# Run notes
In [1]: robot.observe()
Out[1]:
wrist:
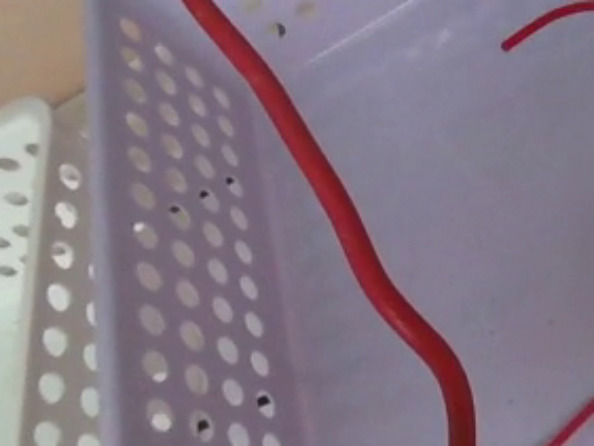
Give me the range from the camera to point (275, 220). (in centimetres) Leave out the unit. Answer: 31.8
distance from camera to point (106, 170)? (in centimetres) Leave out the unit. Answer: 26.0
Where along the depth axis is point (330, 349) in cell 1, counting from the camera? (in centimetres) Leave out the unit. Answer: 28.0
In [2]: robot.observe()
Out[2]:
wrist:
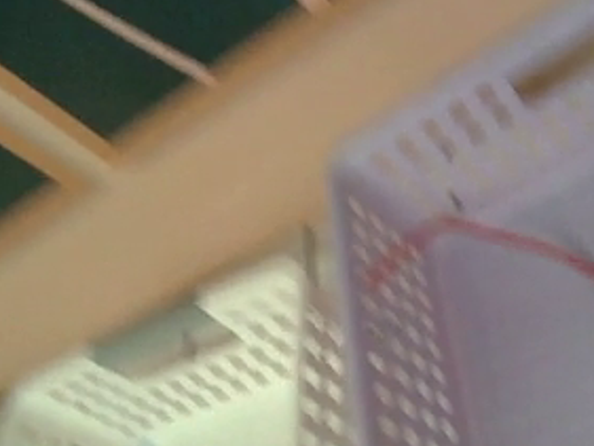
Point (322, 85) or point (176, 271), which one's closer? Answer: point (322, 85)
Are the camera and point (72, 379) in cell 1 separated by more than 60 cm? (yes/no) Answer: no
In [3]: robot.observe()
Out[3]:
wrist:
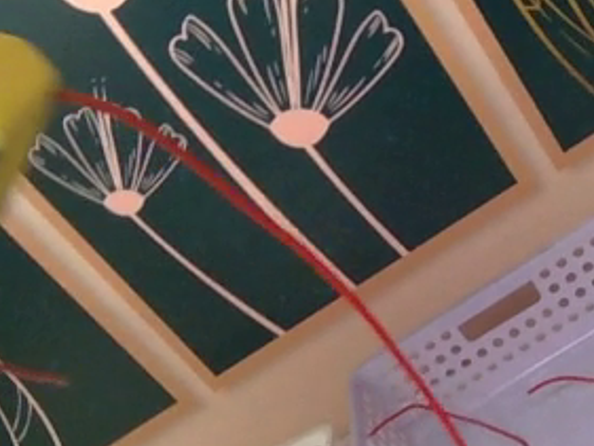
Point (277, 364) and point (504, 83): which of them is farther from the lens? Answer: point (277, 364)
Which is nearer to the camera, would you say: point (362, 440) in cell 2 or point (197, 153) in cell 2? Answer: point (362, 440) in cell 2
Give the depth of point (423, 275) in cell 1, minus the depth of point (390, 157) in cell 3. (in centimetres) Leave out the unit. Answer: -38.5
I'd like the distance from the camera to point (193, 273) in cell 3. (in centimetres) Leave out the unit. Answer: 70.1
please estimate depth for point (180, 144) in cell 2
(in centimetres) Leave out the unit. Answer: 48.5
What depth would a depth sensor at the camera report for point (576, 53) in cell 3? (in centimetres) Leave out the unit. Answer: 61.9
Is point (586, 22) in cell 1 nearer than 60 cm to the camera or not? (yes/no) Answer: yes
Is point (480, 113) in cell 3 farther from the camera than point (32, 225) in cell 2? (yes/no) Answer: yes
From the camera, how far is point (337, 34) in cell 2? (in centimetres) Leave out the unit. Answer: 43.5
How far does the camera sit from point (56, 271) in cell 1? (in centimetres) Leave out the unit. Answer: 26.7
